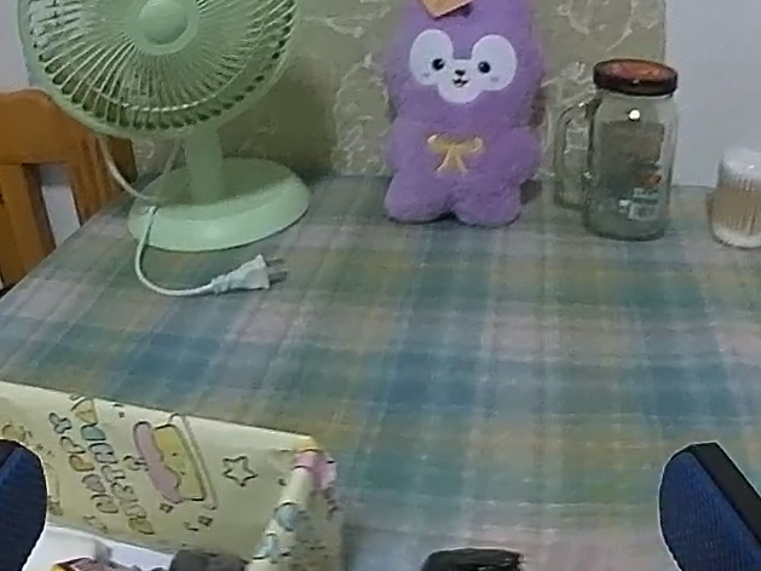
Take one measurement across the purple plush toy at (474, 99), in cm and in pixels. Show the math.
Actual size ~ 12.3 cm
Edge pixels: (391, 99), (534, 99)
Apparent size = 534 - 391 = 143 px
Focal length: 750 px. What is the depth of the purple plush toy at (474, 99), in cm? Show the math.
Distance = focal length * actual size / apparent size = 750 * 12.3 / 143 = 64.5 cm
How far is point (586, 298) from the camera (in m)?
0.527
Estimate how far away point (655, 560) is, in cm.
31.3
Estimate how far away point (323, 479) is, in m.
0.272
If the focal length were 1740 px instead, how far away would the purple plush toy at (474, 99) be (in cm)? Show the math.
Distance = focal length * actual size / apparent size = 1740 * 12.3 / 143 = 149.7 cm
